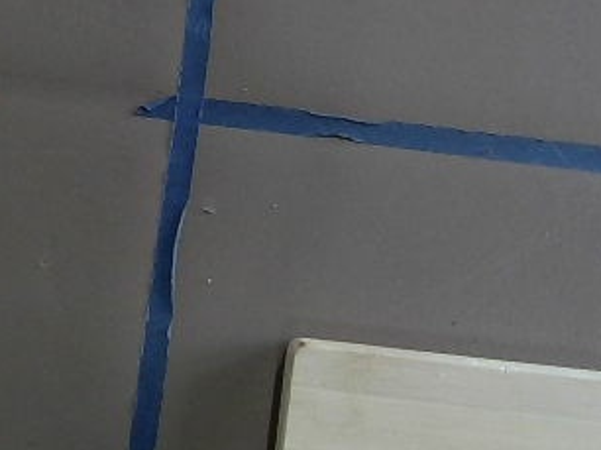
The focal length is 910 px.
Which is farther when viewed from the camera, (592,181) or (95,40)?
(592,181)

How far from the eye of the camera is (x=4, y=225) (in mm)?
329

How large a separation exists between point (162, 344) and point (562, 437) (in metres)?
0.148

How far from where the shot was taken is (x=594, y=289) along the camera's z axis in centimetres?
36.7

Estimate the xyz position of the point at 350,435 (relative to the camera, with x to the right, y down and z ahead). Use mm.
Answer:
(17, 75, 337)

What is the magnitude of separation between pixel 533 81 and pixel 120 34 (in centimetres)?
15.9

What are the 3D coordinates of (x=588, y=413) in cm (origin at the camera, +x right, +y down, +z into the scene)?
(10.2, 6.7, 35.3)

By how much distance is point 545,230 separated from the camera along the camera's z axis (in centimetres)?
36.3

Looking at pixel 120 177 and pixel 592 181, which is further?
pixel 592 181

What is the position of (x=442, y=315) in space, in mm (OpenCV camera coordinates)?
(53, 34, 357)

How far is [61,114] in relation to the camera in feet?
1.087

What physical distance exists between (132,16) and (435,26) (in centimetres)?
11.6

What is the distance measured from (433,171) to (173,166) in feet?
0.323

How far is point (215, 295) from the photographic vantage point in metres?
0.343

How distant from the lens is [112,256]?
336 mm

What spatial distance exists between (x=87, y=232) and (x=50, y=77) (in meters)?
0.060

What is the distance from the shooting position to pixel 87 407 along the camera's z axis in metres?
0.337

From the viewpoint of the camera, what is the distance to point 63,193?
1.091 ft

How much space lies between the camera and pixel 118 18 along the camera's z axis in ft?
1.094

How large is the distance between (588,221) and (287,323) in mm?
121
